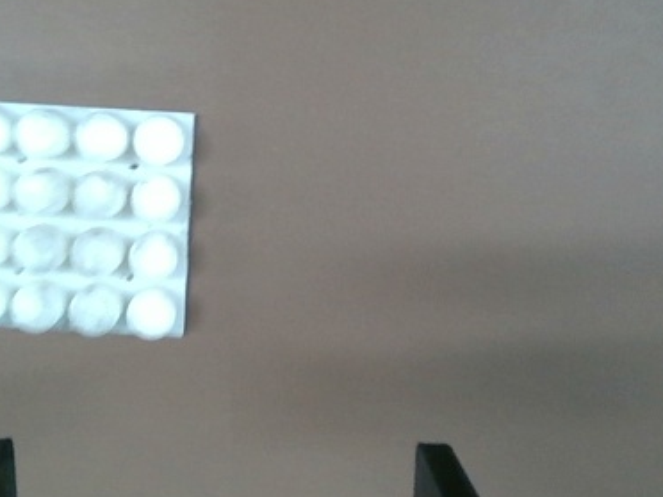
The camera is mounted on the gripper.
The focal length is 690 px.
Question: More than 200 mm between the camera and the surface at x=576, y=301?
Answer: Yes.

Question: Is distance camera to the surface at x=353, y=150 smaller than 200 mm?
Answer: No.

Question: How far off is the surface at x=515, y=426 from whoever took this picture (mm)?
Answer: 426 mm.

Question: Checking: how far is the surface at x=11, y=280 from my camera right now (mm)?
Answer: 380 mm.

Question: From this vantage point, how far off is the surface at x=45, y=262 (mm)?
Answer: 371 mm.

